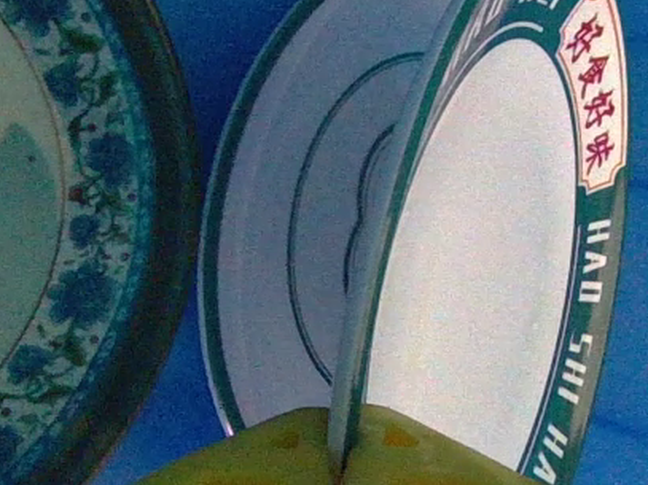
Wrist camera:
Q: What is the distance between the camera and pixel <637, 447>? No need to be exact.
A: 24 cm
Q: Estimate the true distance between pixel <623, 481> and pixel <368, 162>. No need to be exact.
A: 16 cm
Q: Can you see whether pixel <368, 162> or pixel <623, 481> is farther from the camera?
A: Pixel <623, 481>
